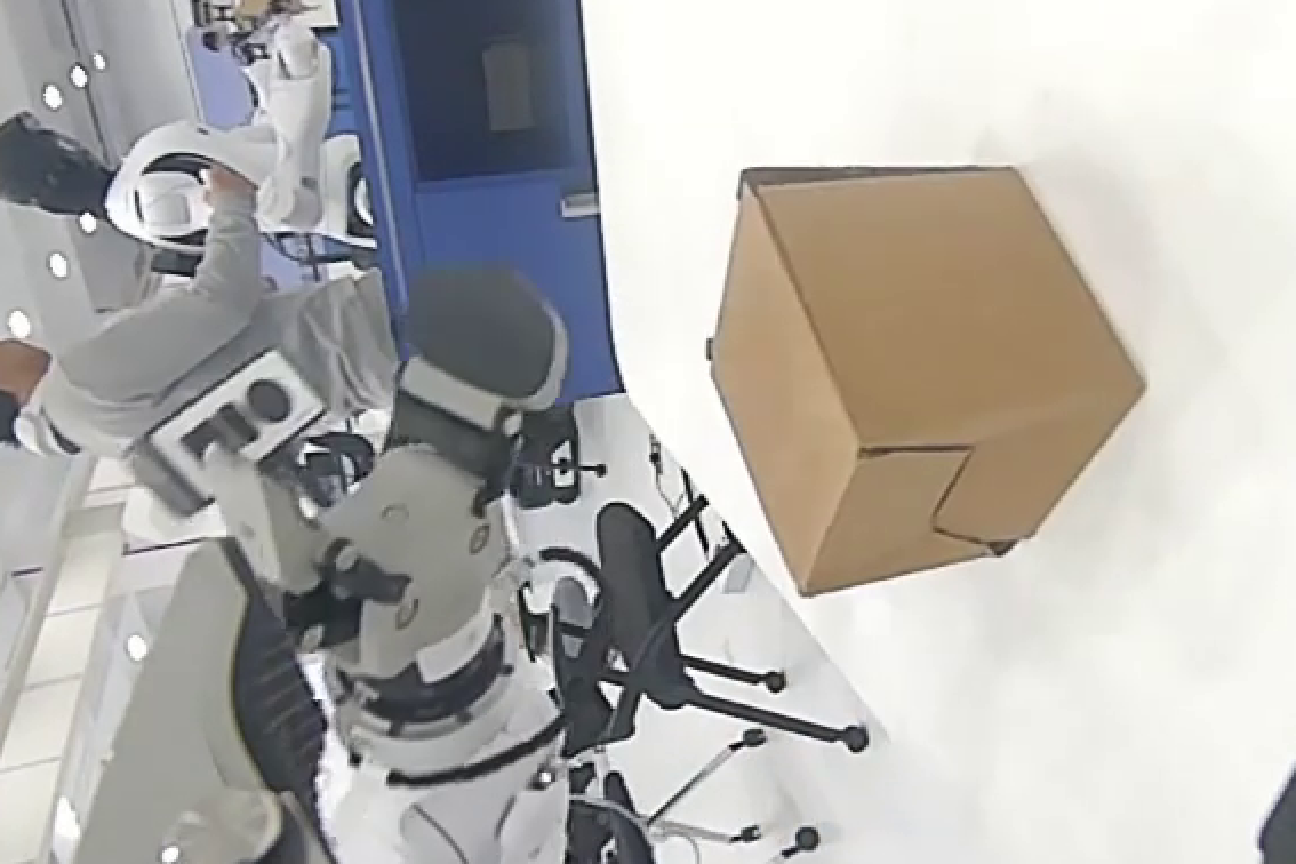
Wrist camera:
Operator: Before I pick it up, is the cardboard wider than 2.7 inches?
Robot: yes
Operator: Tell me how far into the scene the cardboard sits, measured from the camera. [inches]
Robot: 10.6 inches
